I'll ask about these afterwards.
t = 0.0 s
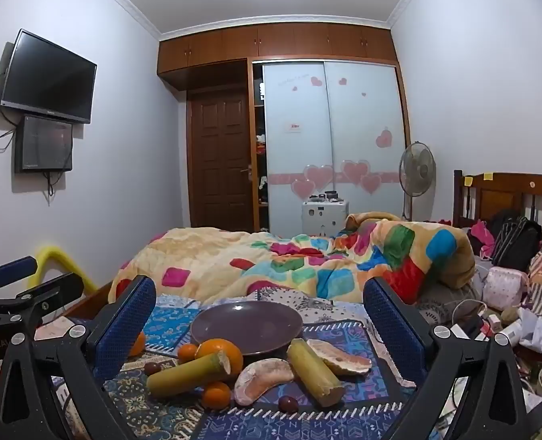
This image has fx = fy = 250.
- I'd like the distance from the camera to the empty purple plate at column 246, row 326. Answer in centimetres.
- 42.4 cm
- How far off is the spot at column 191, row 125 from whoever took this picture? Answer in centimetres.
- 280.1 cm
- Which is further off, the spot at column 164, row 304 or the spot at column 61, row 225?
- the spot at column 61, row 225
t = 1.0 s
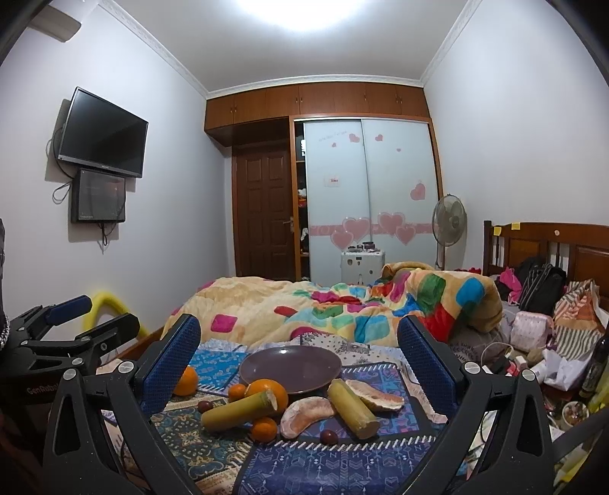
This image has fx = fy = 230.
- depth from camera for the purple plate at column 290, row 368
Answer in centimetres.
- 42.8 cm
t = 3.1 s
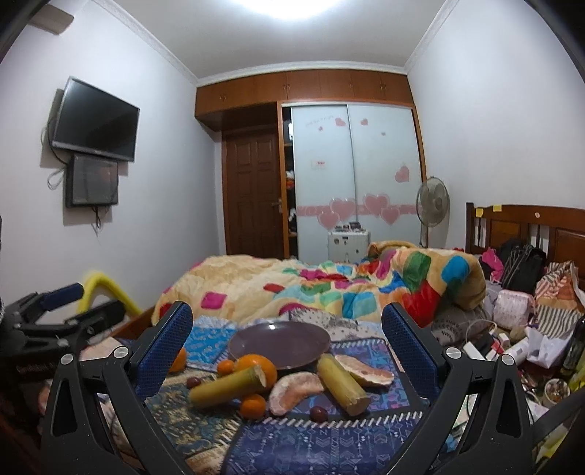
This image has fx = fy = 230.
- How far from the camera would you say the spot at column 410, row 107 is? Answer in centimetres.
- 189.8 cm
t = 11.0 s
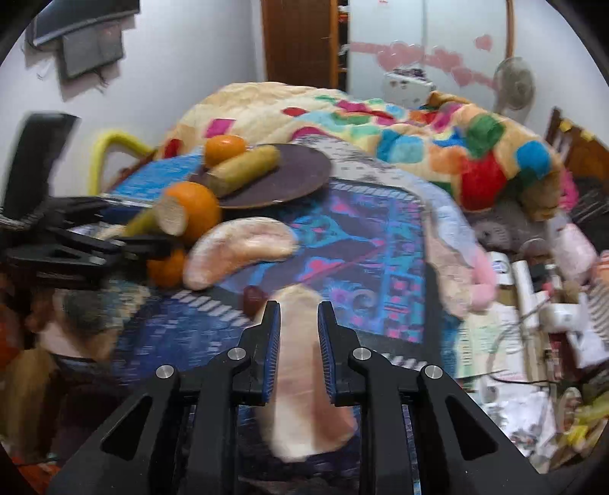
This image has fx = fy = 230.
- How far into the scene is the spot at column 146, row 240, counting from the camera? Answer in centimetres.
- 14.3 cm
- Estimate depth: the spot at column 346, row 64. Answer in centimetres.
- 147.8 cm
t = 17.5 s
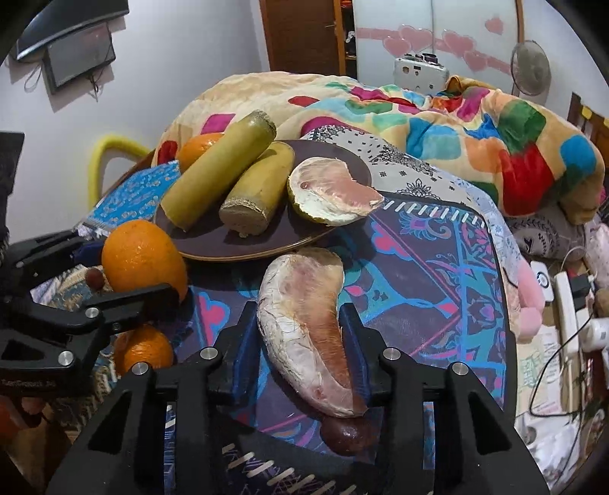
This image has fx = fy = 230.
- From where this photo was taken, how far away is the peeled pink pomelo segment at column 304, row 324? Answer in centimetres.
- 10.3 cm
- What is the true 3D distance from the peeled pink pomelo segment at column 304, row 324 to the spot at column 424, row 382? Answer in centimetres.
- 5.8 cm
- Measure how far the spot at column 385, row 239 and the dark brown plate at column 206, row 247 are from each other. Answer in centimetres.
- 12.5 cm
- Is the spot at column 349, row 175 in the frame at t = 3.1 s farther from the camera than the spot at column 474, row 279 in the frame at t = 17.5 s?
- yes
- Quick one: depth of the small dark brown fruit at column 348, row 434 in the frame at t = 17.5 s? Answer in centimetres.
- 7.4 cm
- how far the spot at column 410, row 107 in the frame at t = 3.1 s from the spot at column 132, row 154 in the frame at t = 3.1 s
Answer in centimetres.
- 270.0 cm
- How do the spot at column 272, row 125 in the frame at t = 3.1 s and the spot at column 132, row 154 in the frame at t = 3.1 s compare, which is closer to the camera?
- the spot at column 132, row 154 in the frame at t = 3.1 s
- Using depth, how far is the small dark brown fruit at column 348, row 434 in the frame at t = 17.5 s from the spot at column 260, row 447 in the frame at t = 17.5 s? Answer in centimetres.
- 4.1 cm
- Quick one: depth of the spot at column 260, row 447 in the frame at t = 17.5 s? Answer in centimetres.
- 8.1 cm
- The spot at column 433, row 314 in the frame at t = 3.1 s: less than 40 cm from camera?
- no
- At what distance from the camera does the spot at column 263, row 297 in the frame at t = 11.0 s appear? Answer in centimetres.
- 16.7 cm
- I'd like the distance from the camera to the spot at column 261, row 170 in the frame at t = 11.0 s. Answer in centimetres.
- 28.6 cm
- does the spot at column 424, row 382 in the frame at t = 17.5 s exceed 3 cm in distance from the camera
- yes
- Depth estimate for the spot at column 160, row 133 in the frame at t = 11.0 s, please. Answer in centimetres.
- 126.4 cm
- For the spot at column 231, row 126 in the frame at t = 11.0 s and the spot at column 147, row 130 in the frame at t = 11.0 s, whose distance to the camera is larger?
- the spot at column 147, row 130 in the frame at t = 11.0 s
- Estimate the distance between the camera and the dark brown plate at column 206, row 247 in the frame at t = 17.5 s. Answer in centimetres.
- 15.4 cm
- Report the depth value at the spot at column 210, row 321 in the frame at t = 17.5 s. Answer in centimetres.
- 13.0 cm
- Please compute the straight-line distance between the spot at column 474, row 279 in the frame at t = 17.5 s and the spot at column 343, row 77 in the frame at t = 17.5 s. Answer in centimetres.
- 96.8 cm
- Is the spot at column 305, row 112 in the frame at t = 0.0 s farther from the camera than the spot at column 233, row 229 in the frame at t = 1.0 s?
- no
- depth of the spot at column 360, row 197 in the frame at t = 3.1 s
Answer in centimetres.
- 214.9 cm
